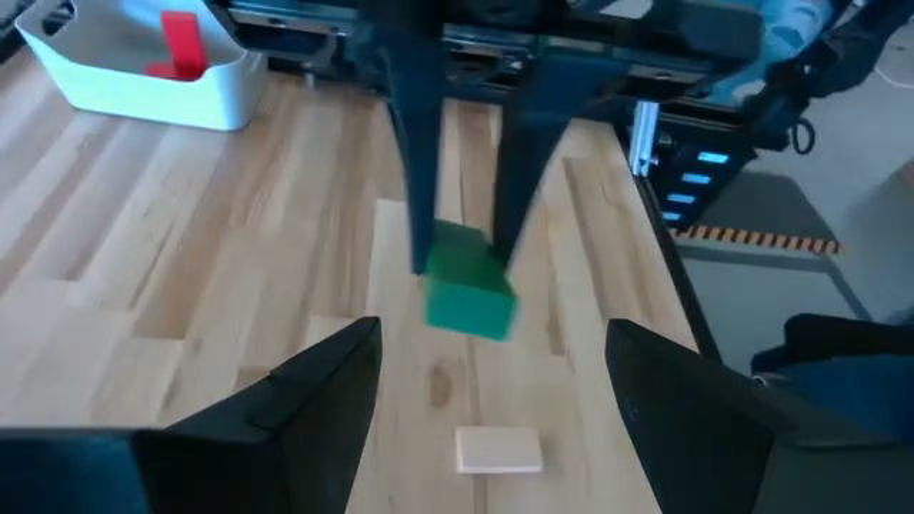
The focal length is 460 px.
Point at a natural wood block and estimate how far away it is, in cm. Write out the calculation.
Position in the image: (500, 450)
Endpoints: (457, 450), (540, 450)
Span in pixels = 540 - 457 = 83 px
Physical span: about 6.2 cm
Depth = focal length * physical span / span in pixels = 460 * 6.2 / 83 = 34.4 cm
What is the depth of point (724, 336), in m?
1.67
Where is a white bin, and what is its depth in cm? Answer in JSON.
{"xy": [124, 37], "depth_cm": 54.0}
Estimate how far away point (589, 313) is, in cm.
44.3
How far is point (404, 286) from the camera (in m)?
0.42
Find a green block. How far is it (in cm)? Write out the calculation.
Position in the image: (471, 300)
Endpoints: (425, 271), (512, 289)
Span in pixels = sqrt((512 - 425)^2 + (289 - 271)^2) = 89 px
Physical span: about 2.5 cm
Depth = focal length * physical span / span in pixels = 460 * 2.5 / 89 = 12.9 cm
